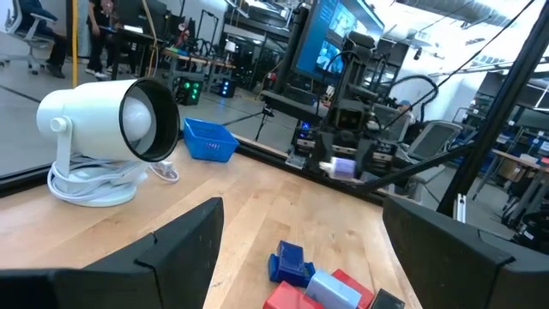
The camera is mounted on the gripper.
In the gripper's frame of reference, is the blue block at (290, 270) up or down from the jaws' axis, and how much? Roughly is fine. Down by 7 in.
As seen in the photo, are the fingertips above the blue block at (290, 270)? Yes.
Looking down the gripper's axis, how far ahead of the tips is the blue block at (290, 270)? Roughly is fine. ~7 in.
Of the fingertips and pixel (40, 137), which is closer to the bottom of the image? The fingertips.
